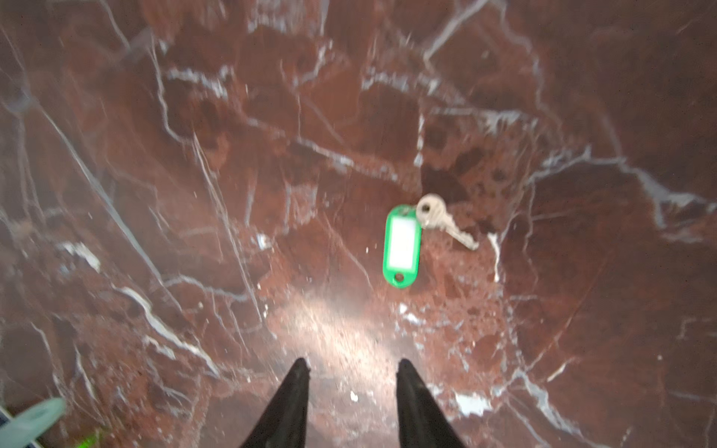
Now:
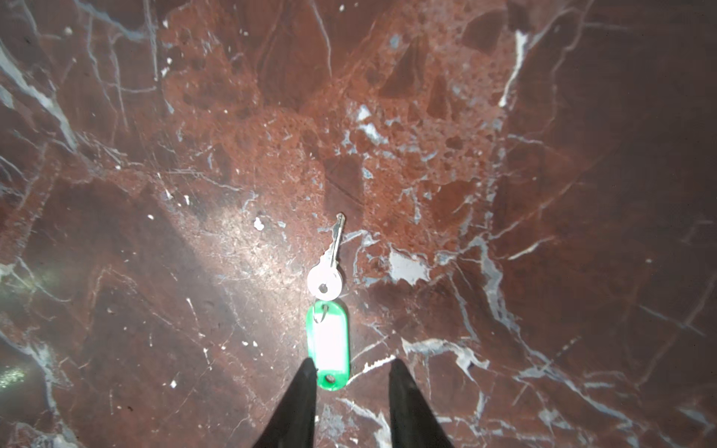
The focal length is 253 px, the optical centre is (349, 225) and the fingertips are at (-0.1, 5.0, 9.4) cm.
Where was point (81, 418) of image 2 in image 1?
out of view
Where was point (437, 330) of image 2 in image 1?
[514, 445]
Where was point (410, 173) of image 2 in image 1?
[449, 338]
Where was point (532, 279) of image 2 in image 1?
[572, 391]
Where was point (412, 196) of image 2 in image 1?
[457, 353]
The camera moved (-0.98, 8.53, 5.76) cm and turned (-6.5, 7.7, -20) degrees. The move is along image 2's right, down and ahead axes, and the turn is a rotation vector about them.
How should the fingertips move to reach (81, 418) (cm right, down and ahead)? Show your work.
Same point in image 1: out of view, so can't triangulate
Estimated depth ≈ 17.4 cm
Right of the camera ≈ -18.6 cm
Down from the camera ≈ 12.5 cm
From the fingertips = (right, down, depth) − fingertips = (-18.6, 12.5, 17.4) − (-0.1, 5.0, 9.4) = (-18.5, 7.5, 8.0) cm
Between the fingers? no
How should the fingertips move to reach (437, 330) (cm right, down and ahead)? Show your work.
Same point in image 1: (514, 445)
Lens distortion: small
With the camera's turn undone = (514, 445) rotated by (6.5, -7.7, 20) degrees = (391, 420)
Shift in y = 420 − 330 = 90 px
Pixels from centre = 420 − 225 = 195 px
Depth = (focal length × move down − pixels from centre × move ahead) / shift = (253 × 8.53 − 195 × 5.76) / 90 = (2158.09 − 1123.2) / 90 = 1034.89 / 90 = 11.5 cm
Right of the camera ≈ 4.1 cm
Down from the camera ≈ 4.5 cm
From the fingertips = (right, down, depth) − fingertips = (4.1, 4.5, 11.5) − (-0.1, 5.0, 9.4) = (4.2, -0.5, 2.1) cm
Between the fingers? no
